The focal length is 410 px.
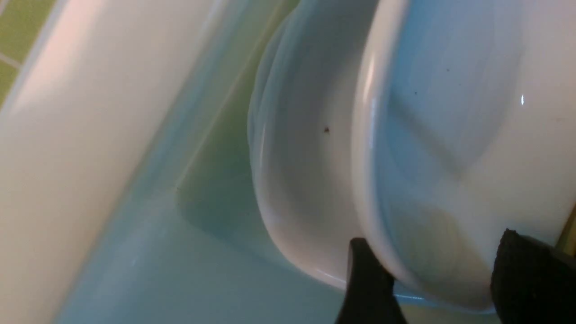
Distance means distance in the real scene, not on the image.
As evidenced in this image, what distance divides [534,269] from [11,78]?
0.700 feet

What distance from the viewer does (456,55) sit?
0.136 m

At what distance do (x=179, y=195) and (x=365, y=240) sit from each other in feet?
0.403

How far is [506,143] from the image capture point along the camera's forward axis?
14.3 centimetres

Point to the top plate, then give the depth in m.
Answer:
[450, 135], 0.139 m

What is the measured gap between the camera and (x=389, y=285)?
0.301 ft

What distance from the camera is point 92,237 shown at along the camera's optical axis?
0.203 m

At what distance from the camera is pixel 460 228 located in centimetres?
13.7

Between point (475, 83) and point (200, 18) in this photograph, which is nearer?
point (475, 83)

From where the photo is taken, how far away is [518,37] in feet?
0.453

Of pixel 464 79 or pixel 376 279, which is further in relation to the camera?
pixel 464 79

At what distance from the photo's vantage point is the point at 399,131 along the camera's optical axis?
132mm

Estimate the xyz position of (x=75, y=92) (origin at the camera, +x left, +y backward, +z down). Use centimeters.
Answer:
(10.0, -19.0, -3.5)

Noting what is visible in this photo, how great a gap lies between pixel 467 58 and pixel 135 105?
0.146 metres

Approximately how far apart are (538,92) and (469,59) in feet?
0.089

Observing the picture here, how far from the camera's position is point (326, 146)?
0.142 meters

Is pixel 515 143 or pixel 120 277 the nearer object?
pixel 515 143

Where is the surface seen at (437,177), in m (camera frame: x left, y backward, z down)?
(-0.050, -0.137, 0.003)
